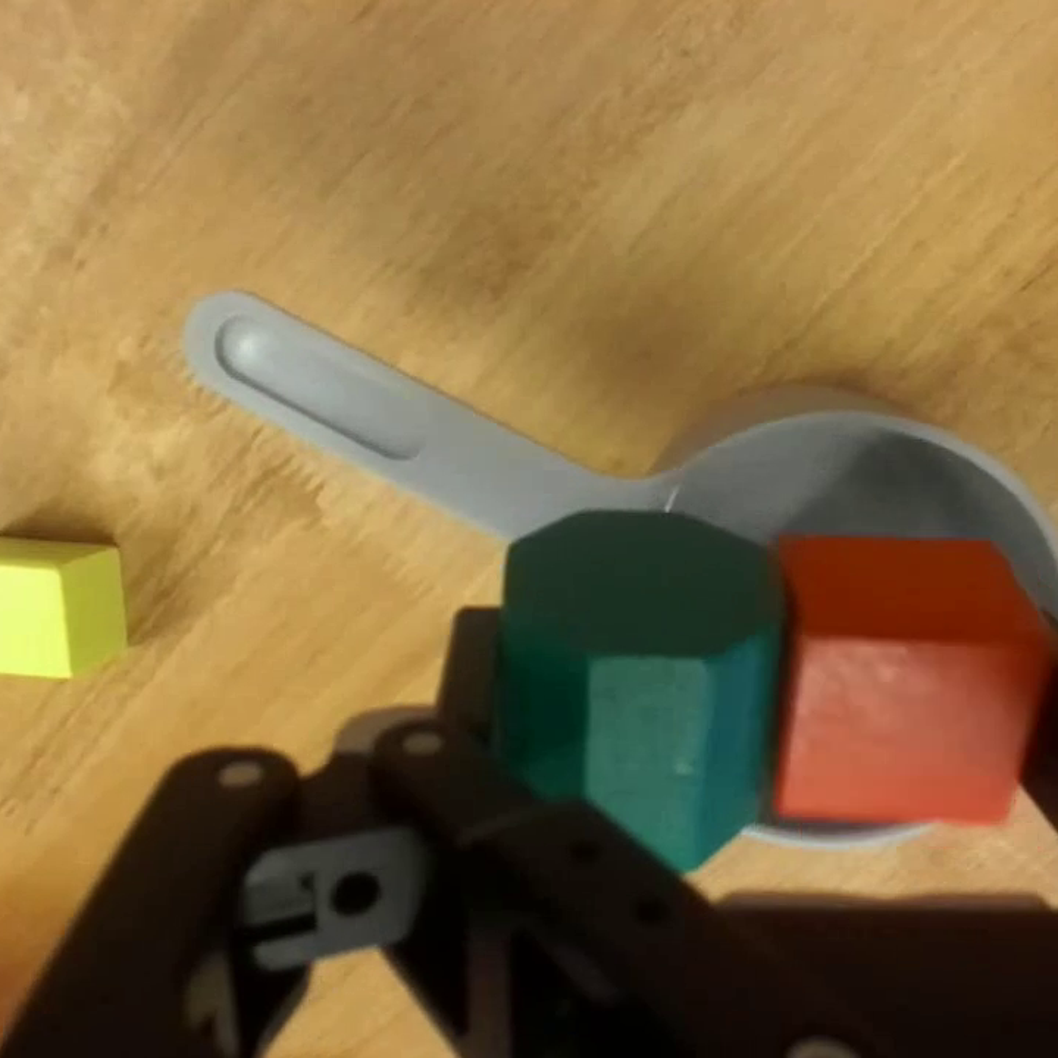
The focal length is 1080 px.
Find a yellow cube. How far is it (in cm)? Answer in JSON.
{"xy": [12, 607], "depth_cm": 24.1}
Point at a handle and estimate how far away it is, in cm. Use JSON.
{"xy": [368, 412], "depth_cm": 19.1}
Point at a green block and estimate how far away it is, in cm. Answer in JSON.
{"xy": [645, 663], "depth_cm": 13.1}
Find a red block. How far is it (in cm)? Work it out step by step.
Position in the image: (904, 678)
Opposite edges: (910, 824), (914, 542)
Apparent size = √((914 - 910)² + (824 - 542)²) = 282 px
Real size ≈ 4.0 cm
Depth = focal length × real size / apparent size = 1080 × 4.0 / 282 = 15.3 cm
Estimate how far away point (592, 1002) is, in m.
0.08
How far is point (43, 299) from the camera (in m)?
0.25
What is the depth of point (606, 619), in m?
0.14
